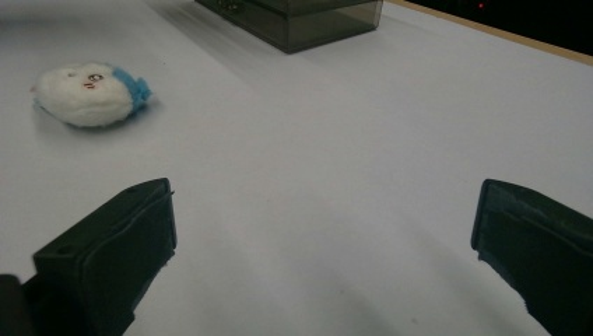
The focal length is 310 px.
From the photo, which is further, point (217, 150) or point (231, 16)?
point (231, 16)

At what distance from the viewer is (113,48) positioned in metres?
0.309

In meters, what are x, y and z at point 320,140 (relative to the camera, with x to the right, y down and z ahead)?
(0.017, -0.018, 0.202)

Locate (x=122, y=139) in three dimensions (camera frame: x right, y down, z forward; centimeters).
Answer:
(-11.4, -1.9, 19.8)

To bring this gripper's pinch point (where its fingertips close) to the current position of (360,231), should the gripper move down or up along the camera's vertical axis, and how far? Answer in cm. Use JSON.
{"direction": "down", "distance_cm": 2.5}

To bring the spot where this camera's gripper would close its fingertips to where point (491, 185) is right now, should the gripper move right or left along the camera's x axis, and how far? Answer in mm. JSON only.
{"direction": "right", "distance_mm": 44}

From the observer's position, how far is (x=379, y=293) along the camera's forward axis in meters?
0.126

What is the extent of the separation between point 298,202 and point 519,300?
0.105m

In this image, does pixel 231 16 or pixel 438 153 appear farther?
pixel 231 16

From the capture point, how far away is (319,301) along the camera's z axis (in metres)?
0.123

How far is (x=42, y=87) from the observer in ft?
0.615

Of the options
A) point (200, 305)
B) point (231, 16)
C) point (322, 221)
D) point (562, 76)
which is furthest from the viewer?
point (231, 16)

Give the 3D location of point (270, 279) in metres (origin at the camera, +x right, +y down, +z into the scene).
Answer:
(-0.011, 0.048, 0.130)

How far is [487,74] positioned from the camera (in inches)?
10.99

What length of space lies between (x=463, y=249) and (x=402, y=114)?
116 millimetres

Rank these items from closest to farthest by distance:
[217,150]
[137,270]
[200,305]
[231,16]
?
[137,270], [200,305], [217,150], [231,16]

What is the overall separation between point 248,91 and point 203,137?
0.220 ft

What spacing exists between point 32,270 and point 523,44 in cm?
46.6

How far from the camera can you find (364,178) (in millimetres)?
176

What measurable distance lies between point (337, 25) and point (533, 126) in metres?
0.202

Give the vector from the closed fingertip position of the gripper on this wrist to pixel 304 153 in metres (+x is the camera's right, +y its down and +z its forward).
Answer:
(-0.004, -0.016, 0.079)

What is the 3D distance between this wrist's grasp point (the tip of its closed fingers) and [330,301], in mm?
49

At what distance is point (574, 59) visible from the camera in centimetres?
31.4

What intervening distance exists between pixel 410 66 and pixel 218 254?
0.819 ft

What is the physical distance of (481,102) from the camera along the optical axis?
0.243 metres

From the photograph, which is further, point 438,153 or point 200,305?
point 438,153

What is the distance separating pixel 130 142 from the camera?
0.645ft
